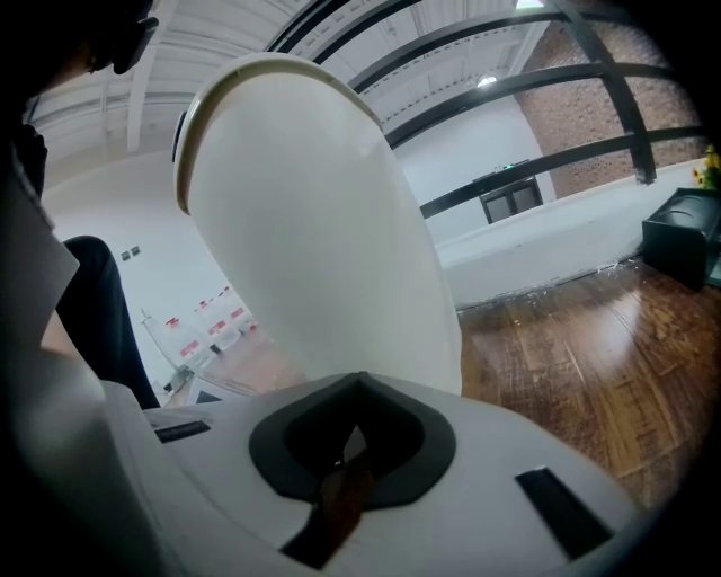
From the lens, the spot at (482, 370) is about 22 centimetres away.
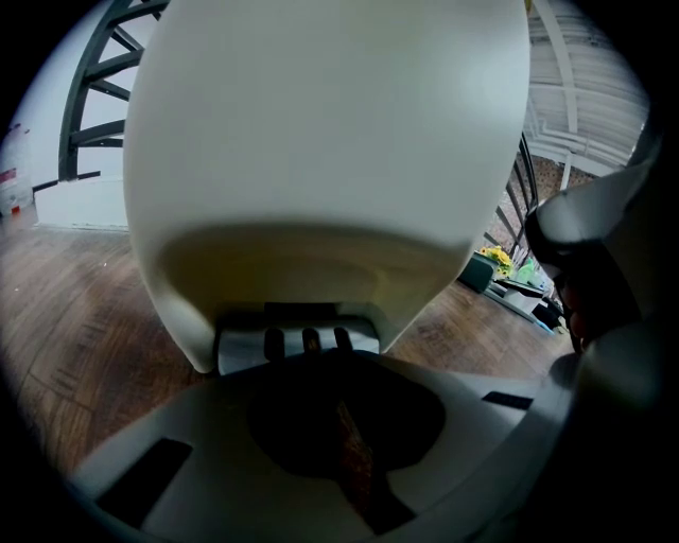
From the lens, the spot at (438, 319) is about 27 centimetres away.
